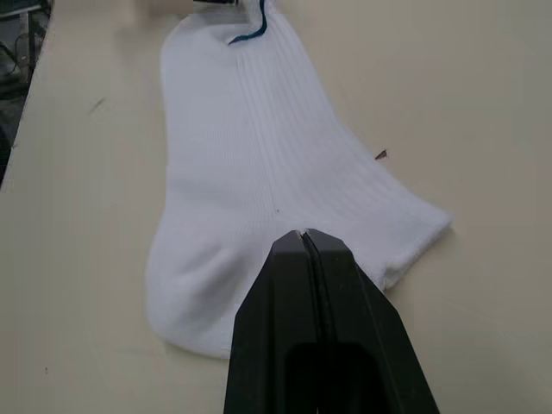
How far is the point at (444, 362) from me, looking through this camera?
about 3.5 in
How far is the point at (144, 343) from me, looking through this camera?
about 3.9 in
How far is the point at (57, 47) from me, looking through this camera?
about 8.8 in
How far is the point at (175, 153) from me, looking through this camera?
about 5.7 in
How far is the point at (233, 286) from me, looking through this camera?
about 4.0 in
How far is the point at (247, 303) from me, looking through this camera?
about 2.7 in
